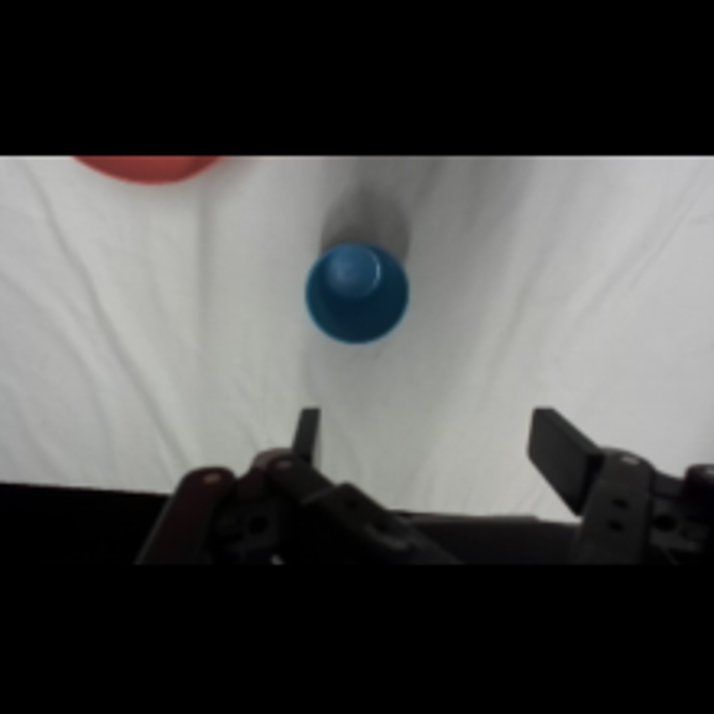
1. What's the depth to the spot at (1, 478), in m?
0.453 m
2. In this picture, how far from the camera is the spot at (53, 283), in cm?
37.1 cm
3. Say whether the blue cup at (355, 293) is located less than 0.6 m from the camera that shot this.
yep
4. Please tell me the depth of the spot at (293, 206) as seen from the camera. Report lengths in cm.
35.1 cm
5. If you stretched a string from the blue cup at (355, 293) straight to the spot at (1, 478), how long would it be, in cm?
46.4 cm
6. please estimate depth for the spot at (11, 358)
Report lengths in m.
0.398 m
